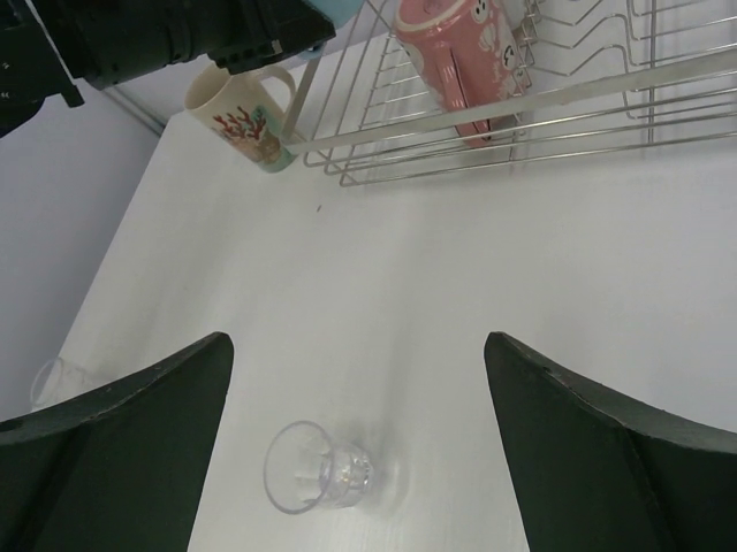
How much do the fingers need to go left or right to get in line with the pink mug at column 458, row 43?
right 7.8 cm

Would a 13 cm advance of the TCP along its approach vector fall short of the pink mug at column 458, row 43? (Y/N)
Y

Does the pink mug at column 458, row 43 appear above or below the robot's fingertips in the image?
above

